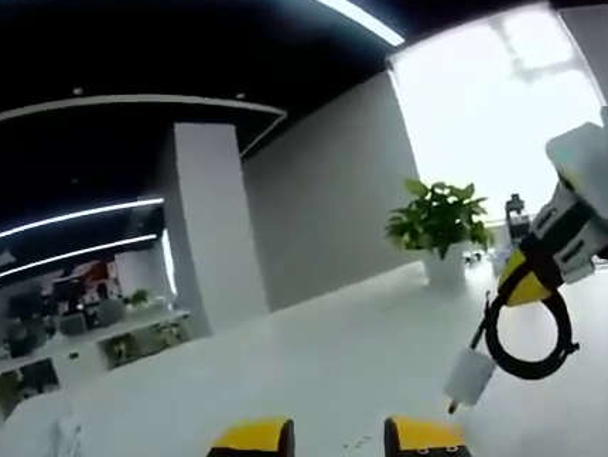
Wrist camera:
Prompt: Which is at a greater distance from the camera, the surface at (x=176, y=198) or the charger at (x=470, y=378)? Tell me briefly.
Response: Probably the surface at (x=176, y=198).

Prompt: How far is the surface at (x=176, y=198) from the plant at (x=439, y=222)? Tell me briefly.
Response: Just about 2.59m.

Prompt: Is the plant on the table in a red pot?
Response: No, the pot is white.

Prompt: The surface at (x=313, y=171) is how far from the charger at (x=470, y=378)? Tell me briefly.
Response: I get 2.98m.

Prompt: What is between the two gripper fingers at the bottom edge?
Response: Nothing; they're open and empty.

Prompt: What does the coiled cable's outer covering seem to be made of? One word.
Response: Rubber

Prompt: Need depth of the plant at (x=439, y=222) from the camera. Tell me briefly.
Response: It's roughly 0.88m from the lens.

